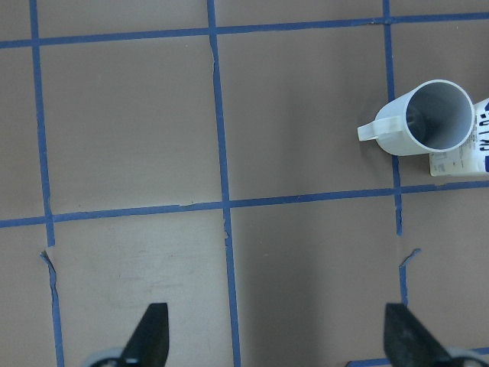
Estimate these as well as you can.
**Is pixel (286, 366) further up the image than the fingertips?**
No.

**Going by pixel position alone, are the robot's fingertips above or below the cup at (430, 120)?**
Below.

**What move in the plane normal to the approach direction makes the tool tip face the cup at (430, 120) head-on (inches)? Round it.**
Right: 9 inches, up: 4 inches.

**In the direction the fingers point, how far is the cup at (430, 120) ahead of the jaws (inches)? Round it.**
13 inches.

